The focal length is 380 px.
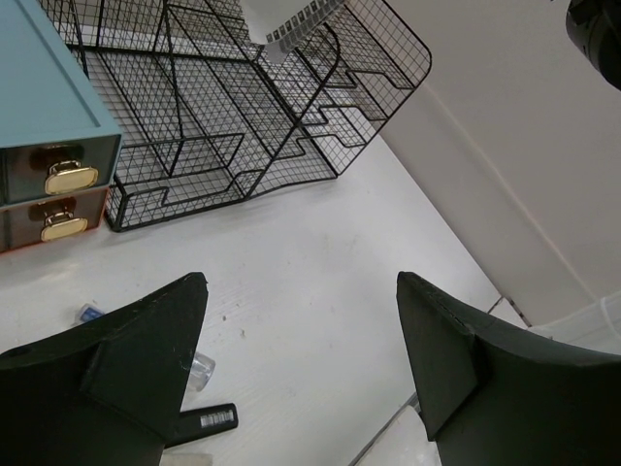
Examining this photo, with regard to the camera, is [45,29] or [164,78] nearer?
[45,29]

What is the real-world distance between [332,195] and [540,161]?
38.9 cm

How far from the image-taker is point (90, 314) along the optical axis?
336mm

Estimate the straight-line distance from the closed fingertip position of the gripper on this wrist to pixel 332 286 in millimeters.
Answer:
397

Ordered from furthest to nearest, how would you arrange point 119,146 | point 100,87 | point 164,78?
point 164,78 → point 100,87 → point 119,146

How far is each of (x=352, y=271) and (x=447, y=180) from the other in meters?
0.36

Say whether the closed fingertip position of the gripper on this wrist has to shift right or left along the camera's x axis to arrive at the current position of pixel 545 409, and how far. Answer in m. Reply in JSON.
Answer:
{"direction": "right", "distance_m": 0.040}

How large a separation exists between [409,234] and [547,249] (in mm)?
264

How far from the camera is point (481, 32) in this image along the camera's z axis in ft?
2.28

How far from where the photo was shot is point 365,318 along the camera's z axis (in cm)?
54.2

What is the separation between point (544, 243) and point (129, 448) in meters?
0.79

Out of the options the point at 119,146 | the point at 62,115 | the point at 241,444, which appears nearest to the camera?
the point at 62,115

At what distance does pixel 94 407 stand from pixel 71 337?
0.060 ft

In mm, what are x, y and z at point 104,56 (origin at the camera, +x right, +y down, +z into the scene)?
(-301, -262, 542)

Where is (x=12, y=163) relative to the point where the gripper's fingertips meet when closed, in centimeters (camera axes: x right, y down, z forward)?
(-20.6, -6.9, 11.4)

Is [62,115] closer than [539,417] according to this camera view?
No

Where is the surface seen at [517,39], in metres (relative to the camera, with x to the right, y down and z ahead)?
(0.360, -0.351, 0.661)

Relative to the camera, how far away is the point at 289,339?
458 millimetres

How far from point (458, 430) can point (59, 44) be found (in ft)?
1.31

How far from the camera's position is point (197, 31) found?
671 millimetres

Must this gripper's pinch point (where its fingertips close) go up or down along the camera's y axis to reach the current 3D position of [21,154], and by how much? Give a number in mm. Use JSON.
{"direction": "up", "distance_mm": 75}

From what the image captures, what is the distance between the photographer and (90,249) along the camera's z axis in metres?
0.39

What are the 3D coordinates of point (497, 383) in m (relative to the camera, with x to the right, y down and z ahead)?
(0.034, 0.026, 0.069)

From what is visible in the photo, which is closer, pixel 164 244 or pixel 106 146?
pixel 106 146

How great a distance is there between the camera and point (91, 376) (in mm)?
74

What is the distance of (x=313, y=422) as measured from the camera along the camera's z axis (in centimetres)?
41.7

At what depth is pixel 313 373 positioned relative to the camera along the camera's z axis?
450 millimetres
